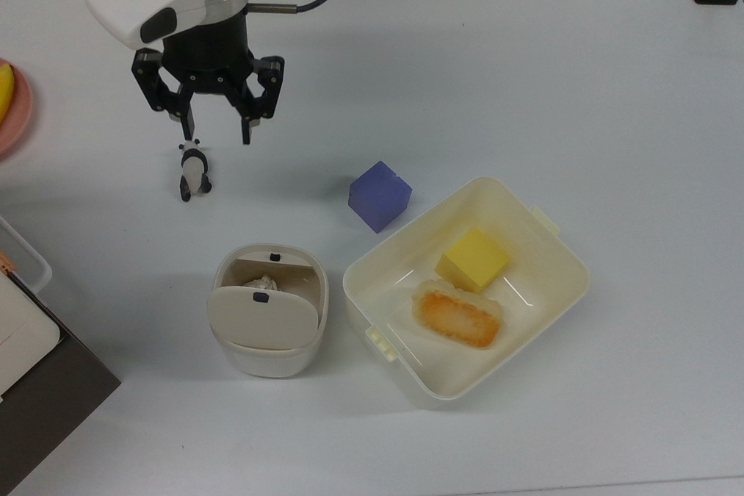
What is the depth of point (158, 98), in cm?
63.8
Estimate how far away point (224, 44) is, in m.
0.553
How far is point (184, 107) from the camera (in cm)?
64.7
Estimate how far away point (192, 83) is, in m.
0.608
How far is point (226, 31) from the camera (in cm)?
54.4
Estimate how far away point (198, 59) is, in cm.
55.9
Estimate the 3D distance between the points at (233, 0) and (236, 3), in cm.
0.7
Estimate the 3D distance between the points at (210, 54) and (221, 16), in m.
0.042
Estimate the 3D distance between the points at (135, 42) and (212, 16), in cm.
6.5
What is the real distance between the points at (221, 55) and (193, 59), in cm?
2.4
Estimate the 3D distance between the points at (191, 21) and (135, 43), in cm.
4.8
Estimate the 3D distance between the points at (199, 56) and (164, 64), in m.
0.061
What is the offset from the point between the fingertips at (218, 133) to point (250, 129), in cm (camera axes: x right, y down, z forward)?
3.5, -0.1, -1.9
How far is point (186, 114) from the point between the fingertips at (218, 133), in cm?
4.3
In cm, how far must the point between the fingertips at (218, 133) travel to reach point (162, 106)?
7.1
